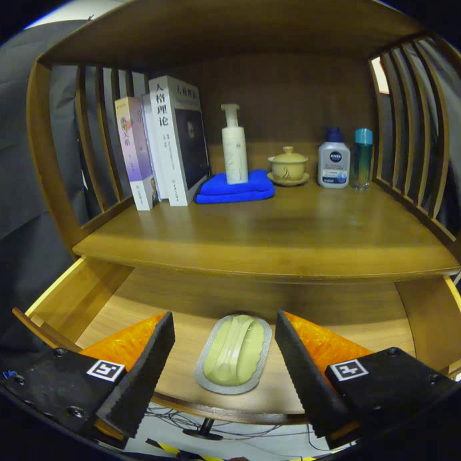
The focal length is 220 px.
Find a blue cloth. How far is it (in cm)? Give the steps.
Position in the image: (216, 192)
Endpoints: (198, 191), (271, 183)
Size in the image = sqrt((271 - 198)^2 + (191 - 183)^2) = 73 px
True size ≈ 12.7 cm
Distance = focal length * true size / size in the image = 220 * 12.7 / 73 = 38.3 cm
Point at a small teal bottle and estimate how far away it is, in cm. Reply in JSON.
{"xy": [361, 170], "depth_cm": 36.2}
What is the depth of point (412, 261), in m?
0.175
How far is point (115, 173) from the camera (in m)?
0.359
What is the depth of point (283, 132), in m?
0.434
